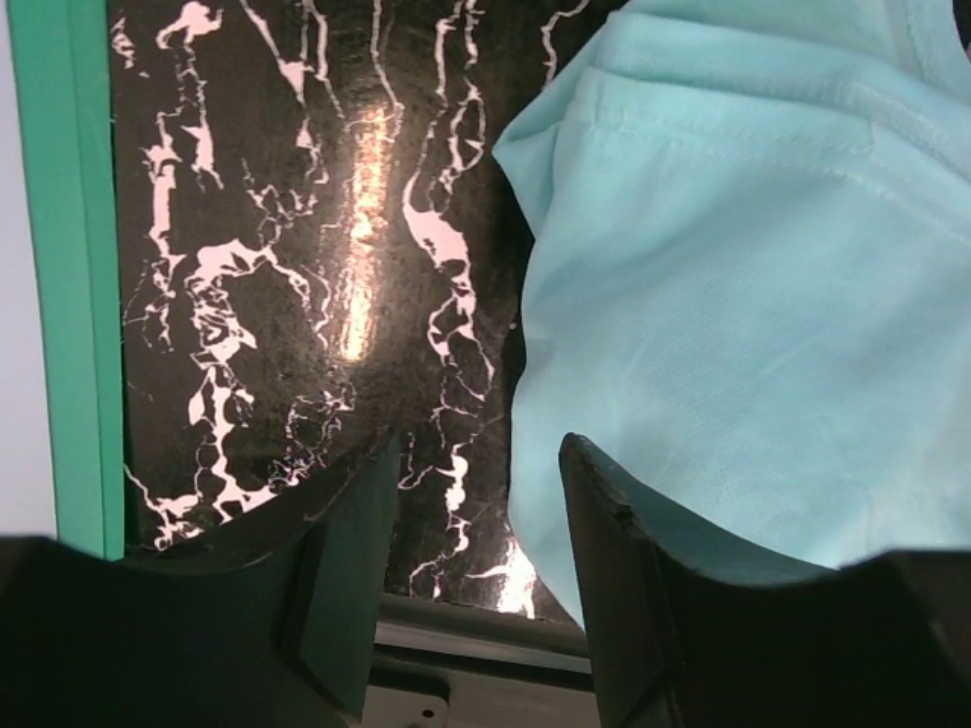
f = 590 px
The distance from the fingertips to the teal cloth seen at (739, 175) is 10.9 cm.
